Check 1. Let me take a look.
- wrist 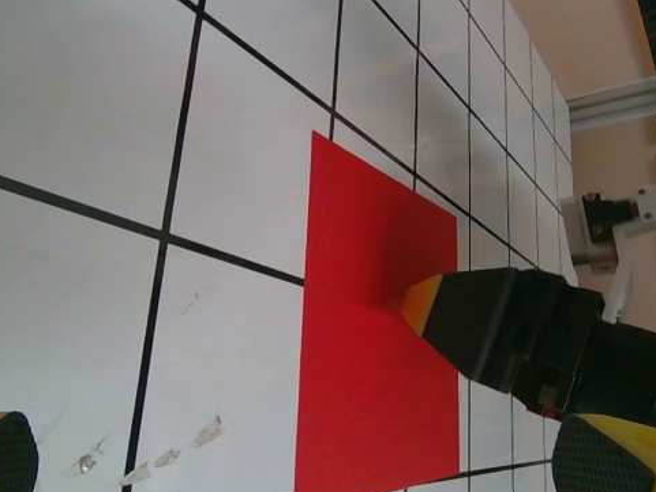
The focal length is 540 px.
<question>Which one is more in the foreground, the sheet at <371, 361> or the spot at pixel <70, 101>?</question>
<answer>The spot at pixel <70, 101>.</answer>
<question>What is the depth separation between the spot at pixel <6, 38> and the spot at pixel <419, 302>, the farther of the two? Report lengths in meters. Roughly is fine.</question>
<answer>0.15 m.</answer>
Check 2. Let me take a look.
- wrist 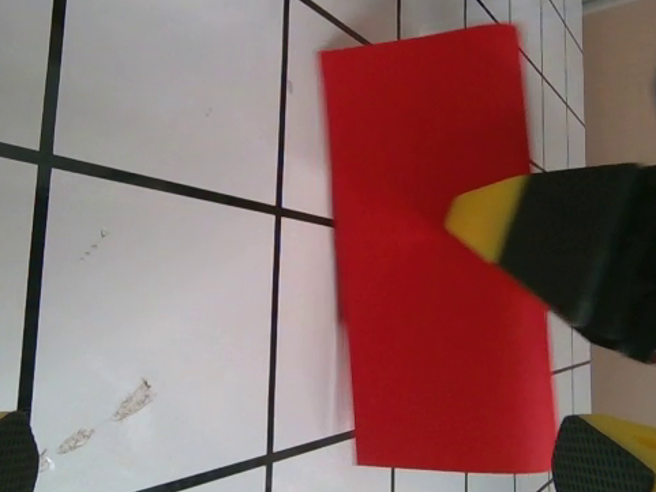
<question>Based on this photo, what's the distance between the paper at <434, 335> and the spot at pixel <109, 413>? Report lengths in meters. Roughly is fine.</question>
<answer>0.14 m.</answer>
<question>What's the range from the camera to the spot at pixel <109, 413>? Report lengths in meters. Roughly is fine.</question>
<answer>0.16 m.</answer>
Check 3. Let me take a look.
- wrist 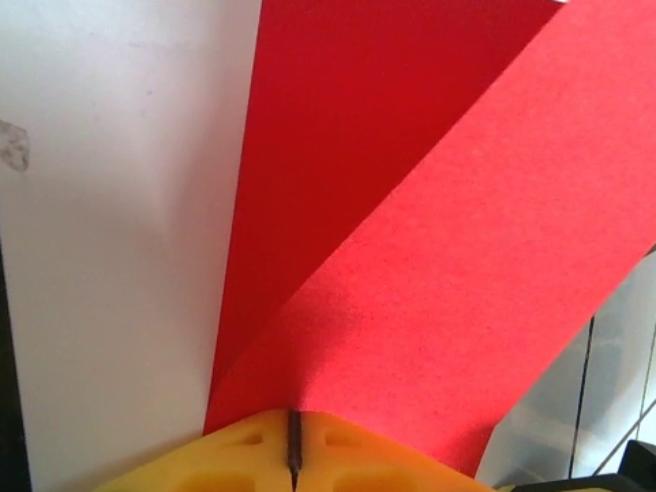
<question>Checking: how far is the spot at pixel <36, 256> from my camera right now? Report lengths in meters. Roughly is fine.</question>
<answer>0.06 m.</answer>
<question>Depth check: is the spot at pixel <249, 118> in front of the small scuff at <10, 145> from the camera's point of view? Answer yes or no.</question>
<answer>No.</answer>
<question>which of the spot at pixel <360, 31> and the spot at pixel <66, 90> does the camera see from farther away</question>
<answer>The spot at pixel <360, 31>.</answer>
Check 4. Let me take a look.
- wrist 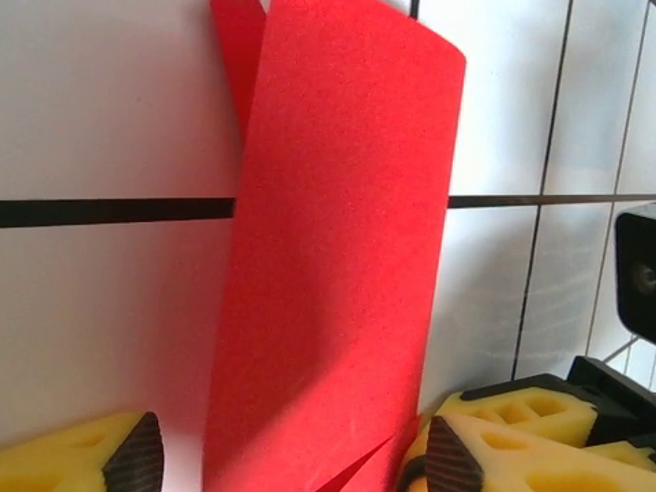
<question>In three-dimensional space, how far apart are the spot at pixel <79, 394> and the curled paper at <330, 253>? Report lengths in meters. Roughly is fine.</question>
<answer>0.05 m.</answer>
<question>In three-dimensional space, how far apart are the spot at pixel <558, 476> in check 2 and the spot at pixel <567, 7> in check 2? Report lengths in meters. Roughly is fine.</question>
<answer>0.72 m.</answer>
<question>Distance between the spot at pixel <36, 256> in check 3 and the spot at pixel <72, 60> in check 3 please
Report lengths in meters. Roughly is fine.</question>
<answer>0.02 m.</answer>
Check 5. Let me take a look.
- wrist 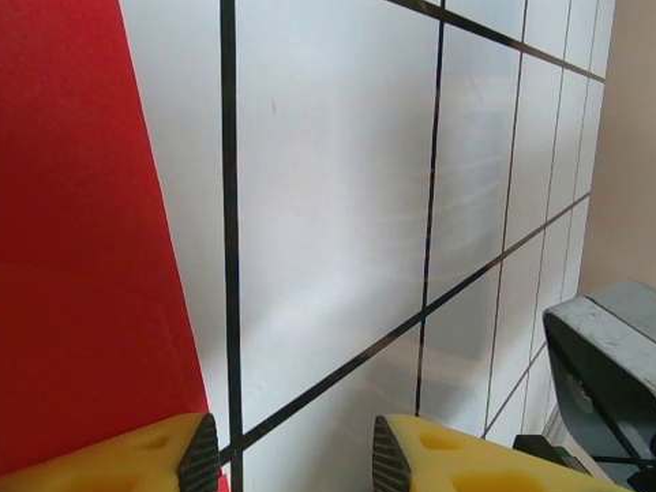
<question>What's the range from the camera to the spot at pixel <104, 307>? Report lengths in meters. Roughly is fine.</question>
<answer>0.08 m.</answer>
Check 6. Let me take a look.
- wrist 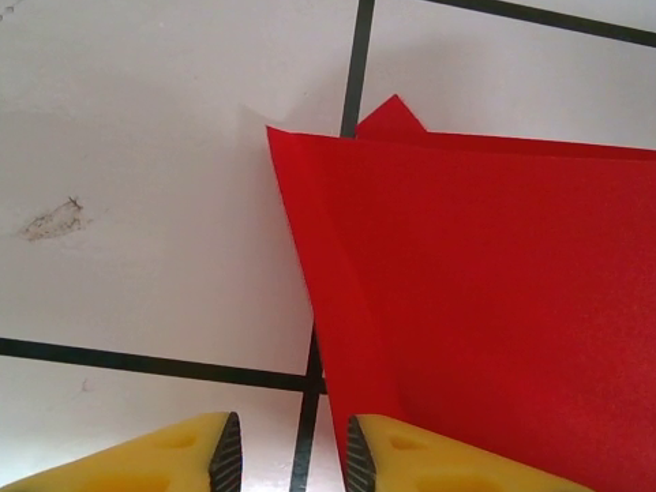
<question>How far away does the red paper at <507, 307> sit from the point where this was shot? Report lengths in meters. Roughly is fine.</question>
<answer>0.13 m.</answer>
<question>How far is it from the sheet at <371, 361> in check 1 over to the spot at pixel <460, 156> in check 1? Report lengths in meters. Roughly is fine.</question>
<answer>0.22 m.</answer>
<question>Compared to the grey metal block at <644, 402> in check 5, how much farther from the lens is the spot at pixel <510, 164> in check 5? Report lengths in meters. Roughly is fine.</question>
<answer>0.16 m.</answer>
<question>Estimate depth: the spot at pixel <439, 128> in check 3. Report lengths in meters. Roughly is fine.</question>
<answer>0.10 m.</answer>
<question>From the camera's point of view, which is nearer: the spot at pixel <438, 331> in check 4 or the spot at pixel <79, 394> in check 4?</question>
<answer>The spot at pixel <79, 394> in check 4.</answer>
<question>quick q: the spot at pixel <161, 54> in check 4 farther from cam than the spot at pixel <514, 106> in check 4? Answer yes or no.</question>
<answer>No.</answer>
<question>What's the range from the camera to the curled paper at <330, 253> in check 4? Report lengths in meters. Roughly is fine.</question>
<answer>0.10 m.</answer>
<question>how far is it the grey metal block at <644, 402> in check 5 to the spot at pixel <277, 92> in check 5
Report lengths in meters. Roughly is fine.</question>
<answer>0.09 m.</answer>
